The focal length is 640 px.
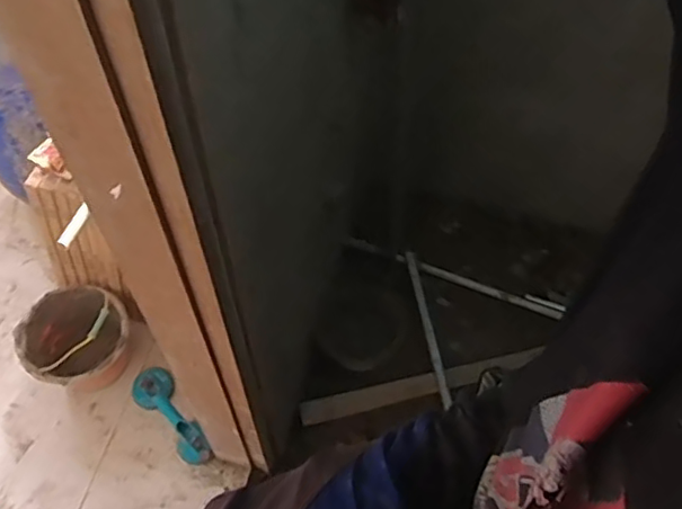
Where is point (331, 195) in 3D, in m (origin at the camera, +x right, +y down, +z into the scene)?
(-0.029, -0.188, 2.042)

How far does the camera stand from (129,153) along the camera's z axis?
2.261 ft

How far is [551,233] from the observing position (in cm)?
224.1

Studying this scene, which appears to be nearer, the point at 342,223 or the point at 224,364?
the point at 224,364

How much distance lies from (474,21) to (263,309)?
1.009 m

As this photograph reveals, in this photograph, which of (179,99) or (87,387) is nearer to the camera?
(179,99)

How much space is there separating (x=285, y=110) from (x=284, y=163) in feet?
0.525

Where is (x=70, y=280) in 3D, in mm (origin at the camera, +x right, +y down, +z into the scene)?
(-772, 76, 1830)

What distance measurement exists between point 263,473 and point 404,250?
0.895 metres

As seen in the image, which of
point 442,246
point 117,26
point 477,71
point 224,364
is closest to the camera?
point 117,26

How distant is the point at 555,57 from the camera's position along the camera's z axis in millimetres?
1842

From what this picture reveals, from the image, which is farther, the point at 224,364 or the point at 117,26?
the point at 224,364

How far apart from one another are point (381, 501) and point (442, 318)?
1599 mm

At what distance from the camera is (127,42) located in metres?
0.552

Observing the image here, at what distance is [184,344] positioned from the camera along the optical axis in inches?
44.08

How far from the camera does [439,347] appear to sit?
6.625 feet

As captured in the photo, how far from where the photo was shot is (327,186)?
79.89 inches

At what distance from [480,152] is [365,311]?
657 millimetres

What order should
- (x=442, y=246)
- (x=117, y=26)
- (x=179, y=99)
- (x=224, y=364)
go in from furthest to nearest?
1. (x=442, y=246)
2. (x=224, y=364)
3. (x=179, y=99)
4. (x=117, y=26)

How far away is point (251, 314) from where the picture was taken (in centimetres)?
185.3

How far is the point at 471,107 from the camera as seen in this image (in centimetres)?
203.3

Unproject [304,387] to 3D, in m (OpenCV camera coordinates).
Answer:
(-0.106, 0.392, 1.877)

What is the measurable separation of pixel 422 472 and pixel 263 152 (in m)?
1.429
